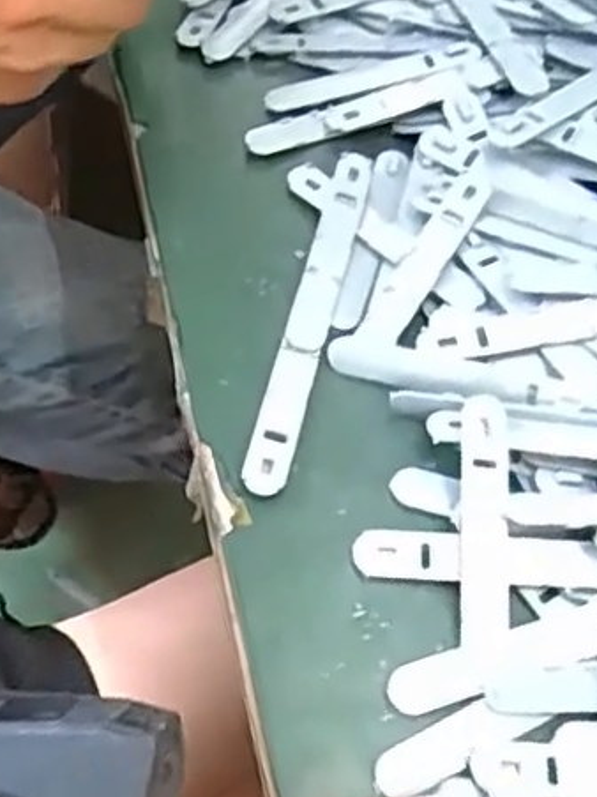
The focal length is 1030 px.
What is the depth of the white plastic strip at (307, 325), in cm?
39.0
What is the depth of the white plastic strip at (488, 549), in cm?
33.7
